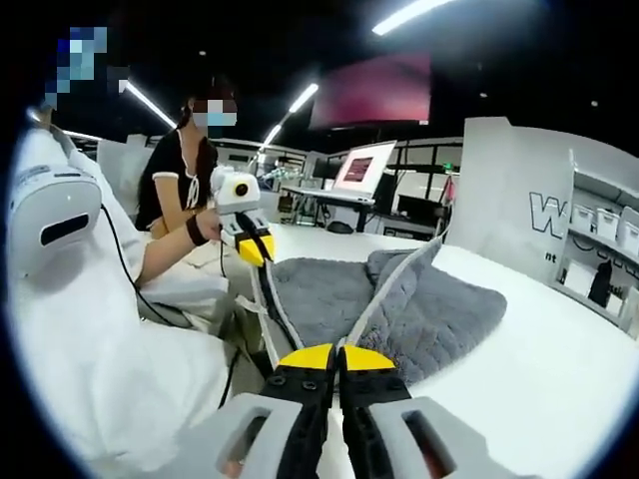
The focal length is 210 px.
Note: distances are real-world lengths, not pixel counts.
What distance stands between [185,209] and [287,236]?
39.6cm

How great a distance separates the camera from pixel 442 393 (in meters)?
0.120

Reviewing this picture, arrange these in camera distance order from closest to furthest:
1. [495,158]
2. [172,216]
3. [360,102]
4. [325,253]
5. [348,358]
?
[348,358]
[325,253]
[172,216]
[360,102]
[495,158]

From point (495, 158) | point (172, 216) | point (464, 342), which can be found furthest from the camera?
point (495, 158)

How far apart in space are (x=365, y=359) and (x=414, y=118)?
71.7 centimetres

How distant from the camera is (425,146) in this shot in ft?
11.601

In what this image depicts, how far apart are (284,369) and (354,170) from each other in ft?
2.840

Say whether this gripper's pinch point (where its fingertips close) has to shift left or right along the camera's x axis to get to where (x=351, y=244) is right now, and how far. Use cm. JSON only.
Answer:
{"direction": "right", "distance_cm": 5.1}

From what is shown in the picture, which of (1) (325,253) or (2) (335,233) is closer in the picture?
(1) (325,253)

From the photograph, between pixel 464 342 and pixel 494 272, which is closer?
pixel 464 342

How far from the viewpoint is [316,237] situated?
1.925 feet

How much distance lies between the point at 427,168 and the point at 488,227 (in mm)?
1951

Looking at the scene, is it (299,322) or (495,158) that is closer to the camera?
(299,322)

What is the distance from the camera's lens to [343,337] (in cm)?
16.2

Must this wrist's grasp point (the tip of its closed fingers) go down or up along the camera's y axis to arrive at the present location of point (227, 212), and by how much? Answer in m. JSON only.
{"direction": "up", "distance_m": 0.112}

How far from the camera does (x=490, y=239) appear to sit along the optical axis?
2031 mm

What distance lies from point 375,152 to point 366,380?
821 mm

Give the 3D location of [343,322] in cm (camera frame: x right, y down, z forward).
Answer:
(1.4, 7.0, 19.1)

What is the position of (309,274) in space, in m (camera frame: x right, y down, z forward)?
(-0.027, 0.036, 0.286)

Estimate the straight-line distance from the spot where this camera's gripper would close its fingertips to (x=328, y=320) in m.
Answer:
0.066

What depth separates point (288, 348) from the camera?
151 mm

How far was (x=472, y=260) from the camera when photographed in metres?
0.742

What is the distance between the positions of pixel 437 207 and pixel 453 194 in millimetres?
310

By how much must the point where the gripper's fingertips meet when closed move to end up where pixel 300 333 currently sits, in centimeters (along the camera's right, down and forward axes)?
(-3.5, 1.4, 3.5)

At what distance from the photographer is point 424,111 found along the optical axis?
0.523 m

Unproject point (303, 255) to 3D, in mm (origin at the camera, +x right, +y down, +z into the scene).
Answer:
(-50, 14, 402)

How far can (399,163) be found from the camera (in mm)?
4127
